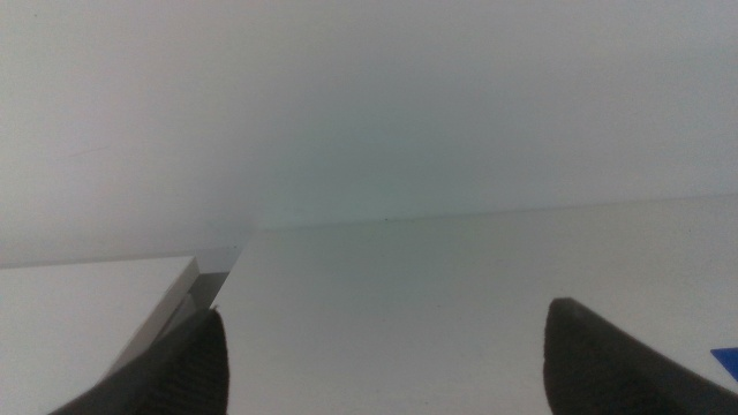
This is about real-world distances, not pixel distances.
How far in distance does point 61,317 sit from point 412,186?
1.332ft

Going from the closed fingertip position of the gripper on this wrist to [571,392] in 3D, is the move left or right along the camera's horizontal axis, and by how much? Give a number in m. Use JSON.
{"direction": "right", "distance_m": 0.036}

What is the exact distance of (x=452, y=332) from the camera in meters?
0.44

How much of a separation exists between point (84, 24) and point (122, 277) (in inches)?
11.25

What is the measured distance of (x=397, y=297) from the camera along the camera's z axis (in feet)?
1.64

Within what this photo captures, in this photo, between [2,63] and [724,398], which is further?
[2,63]

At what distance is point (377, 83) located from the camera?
1.971 feet

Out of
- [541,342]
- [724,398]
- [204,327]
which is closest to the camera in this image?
[724,398]

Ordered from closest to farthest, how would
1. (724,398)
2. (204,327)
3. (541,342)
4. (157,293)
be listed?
(724,398) < (204,327) < (541,342) < (157,293)

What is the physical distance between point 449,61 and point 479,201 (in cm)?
17.7

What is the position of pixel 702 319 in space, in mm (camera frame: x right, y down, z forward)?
(267, 90, 419)

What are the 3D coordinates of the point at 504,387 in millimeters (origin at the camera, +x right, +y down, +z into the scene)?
(97, 128, 374)

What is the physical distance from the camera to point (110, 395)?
0.08 m

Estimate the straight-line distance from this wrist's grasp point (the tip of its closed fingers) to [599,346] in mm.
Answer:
46

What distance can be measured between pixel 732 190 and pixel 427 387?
19.61 inches

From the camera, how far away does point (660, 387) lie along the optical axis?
0.08 meters

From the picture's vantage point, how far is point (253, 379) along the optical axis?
1.346 feet

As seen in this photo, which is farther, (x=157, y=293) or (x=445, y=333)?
(x=157, y=293)

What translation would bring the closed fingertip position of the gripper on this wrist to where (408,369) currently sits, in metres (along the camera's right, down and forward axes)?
(0.027, 0.093, 0.283)

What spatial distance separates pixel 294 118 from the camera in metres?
0.62

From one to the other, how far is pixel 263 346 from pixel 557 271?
287mm

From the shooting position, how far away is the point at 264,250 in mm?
630

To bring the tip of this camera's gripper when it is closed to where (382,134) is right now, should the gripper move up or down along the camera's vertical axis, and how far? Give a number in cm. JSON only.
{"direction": "up", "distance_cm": 11.9}

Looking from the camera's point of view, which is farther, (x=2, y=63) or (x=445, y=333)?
(x=2, y=63)

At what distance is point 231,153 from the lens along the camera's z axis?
643mm

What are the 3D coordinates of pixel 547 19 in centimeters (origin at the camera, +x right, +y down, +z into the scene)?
(19.2, -20.3, 56.5)
